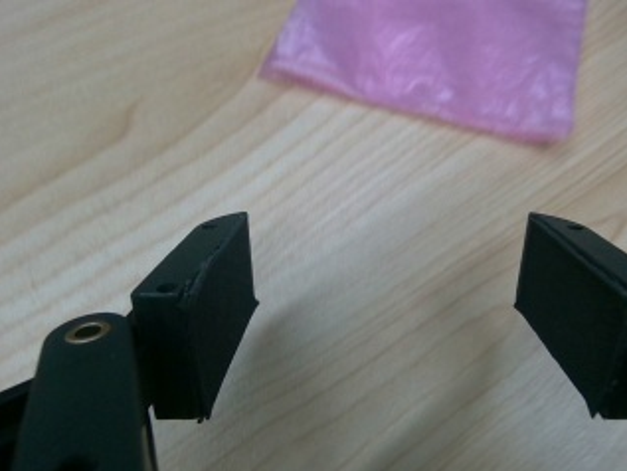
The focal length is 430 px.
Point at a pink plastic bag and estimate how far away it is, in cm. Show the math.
Location: (449, 54)
Edges: (262, 72), (576, 72)
Apparent size = 576 - 262 = 314 px
True size ~ 12.0 cm
Distance = focal length * true size / apparent size = 430 * 12.0 / 314 = 16.4 cm
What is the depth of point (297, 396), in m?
0.10
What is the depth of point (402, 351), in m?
0.11
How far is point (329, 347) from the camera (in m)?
0.11
